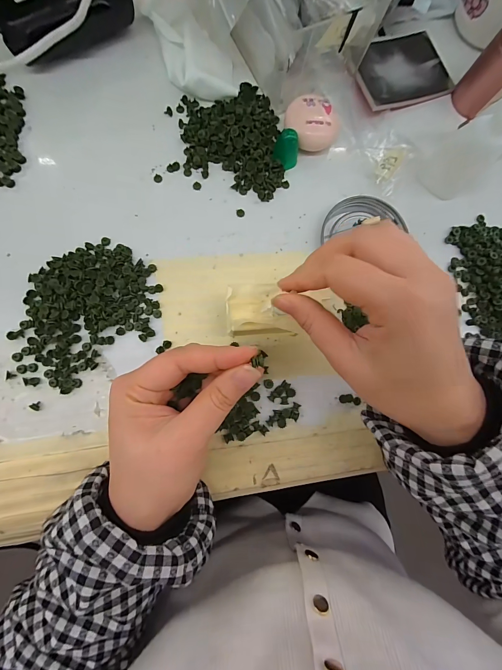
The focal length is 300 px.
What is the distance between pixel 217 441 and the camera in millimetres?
243

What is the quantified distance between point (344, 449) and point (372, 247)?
0.556 feet

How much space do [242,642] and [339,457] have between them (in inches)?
5.26

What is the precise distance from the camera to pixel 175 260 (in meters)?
0.258

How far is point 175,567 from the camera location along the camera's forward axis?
0.541 feet

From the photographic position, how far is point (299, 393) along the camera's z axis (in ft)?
0.829

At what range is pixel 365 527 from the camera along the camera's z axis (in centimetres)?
34.9

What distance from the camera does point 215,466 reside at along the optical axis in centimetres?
24.1

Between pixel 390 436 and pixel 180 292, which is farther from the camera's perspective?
pixel 180 292

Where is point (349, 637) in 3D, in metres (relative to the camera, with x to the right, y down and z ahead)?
(0.060, 0.184, 0.183)

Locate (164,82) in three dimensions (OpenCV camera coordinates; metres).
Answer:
(-0.079, -0.231, 0.274)

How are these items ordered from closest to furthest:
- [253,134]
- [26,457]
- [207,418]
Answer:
[207,418], [26,457], [253,134]

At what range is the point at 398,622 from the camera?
186mm

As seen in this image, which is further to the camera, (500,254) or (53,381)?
(500,254)

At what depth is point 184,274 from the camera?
25.6cm

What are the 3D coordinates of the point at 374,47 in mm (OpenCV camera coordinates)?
(121, -281, 294)

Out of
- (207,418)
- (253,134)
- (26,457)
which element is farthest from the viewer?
(253,134)

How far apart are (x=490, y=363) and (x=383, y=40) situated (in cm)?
33.6

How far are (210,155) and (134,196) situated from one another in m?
0.076

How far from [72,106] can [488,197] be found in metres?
0.396

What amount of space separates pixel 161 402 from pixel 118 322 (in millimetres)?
97

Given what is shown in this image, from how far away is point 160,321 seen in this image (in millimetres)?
250
